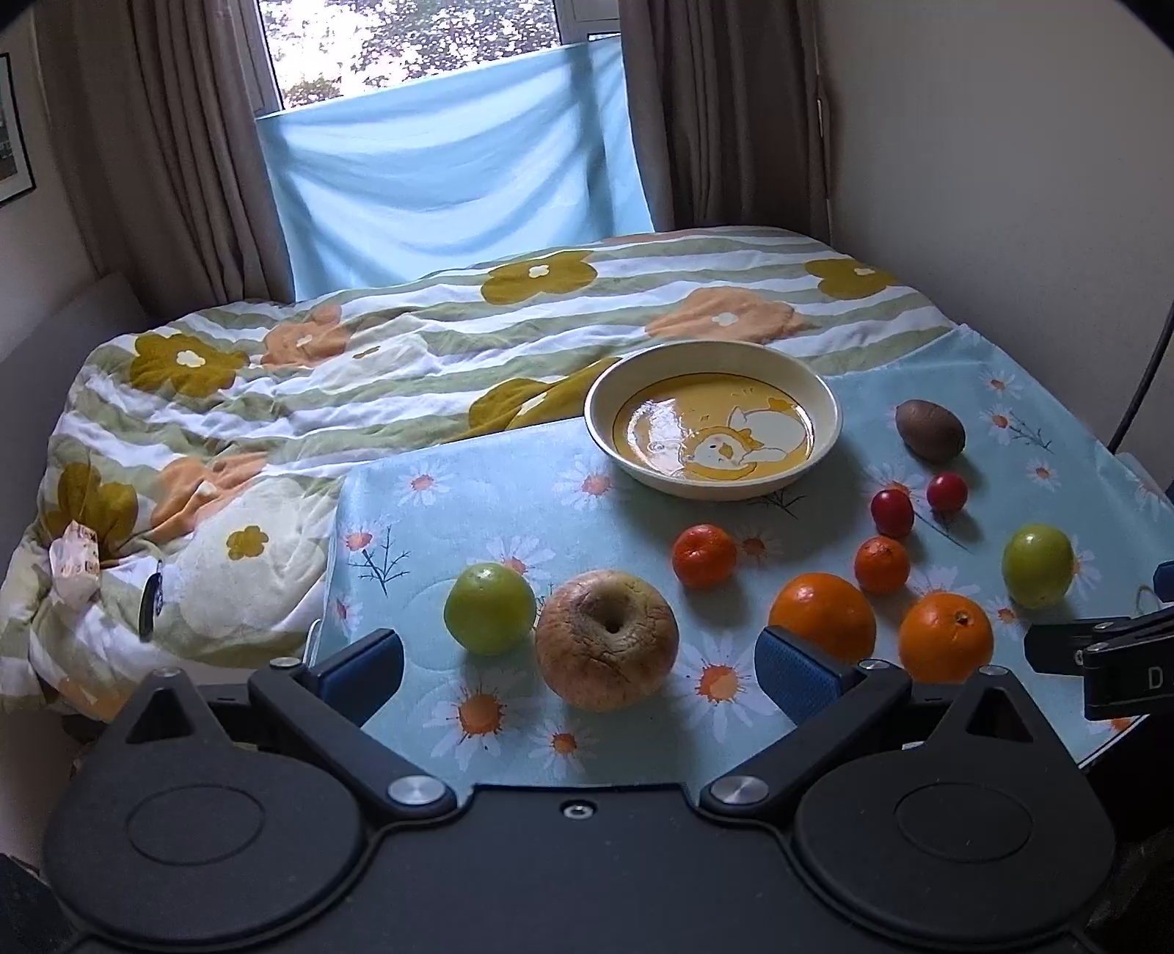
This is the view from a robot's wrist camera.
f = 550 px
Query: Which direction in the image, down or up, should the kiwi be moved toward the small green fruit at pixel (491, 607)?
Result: down
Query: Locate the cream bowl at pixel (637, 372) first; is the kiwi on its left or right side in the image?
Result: right
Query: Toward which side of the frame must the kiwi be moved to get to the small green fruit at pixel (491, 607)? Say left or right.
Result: left
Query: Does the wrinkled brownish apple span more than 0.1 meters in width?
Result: No
